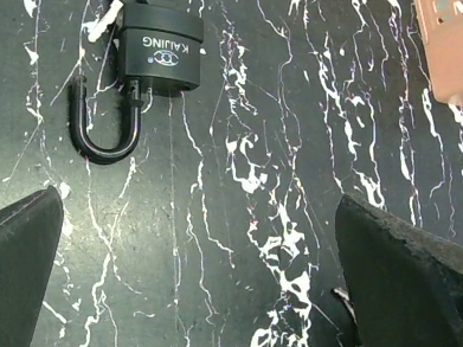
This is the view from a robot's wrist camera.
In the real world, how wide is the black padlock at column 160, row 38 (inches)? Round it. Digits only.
2
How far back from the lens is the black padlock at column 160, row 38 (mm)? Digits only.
293
